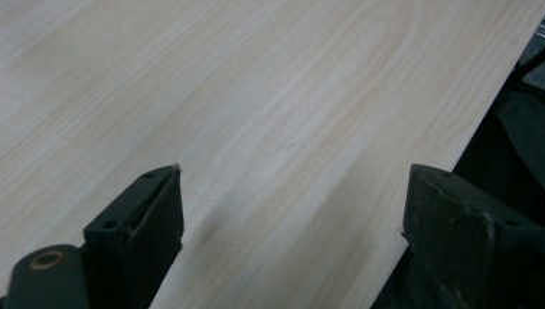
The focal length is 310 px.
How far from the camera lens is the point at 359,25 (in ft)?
0.529

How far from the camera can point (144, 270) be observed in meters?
0.072

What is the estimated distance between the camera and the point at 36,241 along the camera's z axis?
117 mm

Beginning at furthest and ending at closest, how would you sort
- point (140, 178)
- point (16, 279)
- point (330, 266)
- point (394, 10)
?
point (394, 10), point (330, 266), point (140, 178), point (16, 279)

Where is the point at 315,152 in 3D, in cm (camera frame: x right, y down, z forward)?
(1.8, -0.1, 13.2)

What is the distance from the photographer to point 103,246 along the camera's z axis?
63 mm

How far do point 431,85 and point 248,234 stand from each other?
0.107 meters

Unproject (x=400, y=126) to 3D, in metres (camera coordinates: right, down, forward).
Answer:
(0.056, -0.012, 0.137)

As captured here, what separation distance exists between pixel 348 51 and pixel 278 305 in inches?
4.65

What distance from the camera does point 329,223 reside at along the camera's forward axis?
4.71 inches

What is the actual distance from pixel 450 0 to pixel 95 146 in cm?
19.1

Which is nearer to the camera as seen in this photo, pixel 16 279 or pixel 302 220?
pixel 16 279

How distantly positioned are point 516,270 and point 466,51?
0.125 metres

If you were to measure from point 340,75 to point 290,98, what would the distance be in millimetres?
27

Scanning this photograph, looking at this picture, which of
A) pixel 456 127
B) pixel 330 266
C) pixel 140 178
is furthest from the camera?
pixel 456 127

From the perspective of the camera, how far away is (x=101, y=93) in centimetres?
14.5

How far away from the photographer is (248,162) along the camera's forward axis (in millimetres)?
130

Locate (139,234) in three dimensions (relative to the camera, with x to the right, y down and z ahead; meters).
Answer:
(-0.030, 0.018, 0.069)

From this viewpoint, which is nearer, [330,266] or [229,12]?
[330,266]

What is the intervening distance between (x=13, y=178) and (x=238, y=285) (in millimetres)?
104

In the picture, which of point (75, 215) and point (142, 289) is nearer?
point (142, 289)

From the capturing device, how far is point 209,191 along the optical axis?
0.411 ft

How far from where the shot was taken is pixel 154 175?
8.8 cm
